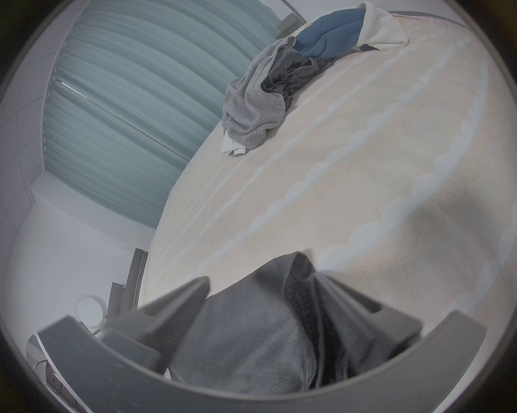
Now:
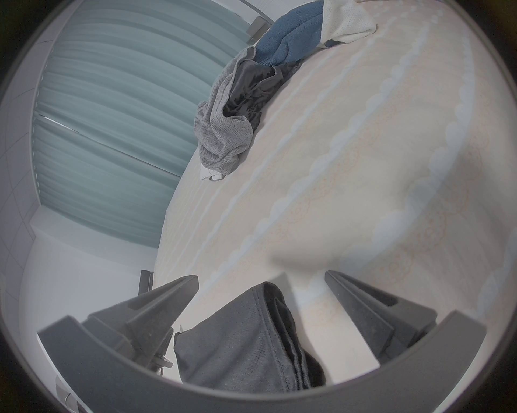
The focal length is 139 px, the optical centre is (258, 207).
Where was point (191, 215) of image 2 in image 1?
[202, 190]
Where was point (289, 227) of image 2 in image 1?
[329, 188]
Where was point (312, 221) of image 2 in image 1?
[354, 182]
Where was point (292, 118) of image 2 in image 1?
[328, 102]
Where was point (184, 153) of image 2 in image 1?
[194, 137]
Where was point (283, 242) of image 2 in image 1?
[322, 202]
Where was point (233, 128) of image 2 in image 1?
[267, 104]
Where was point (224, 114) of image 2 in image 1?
[262, 89]
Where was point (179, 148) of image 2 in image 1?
[190, 131]
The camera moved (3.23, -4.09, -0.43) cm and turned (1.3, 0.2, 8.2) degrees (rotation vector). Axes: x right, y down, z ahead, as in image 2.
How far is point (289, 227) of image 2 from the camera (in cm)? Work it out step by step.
Same point in image 1: (329, 188)
Lens distortion: too large to triangulate
Estimated depth ≈ 12.1 cm
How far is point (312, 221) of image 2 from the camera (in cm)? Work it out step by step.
Same point in image 1: (354, 182)
Lens distortion: too large to triangulate
Estimated depth ≈ 10.6 cm
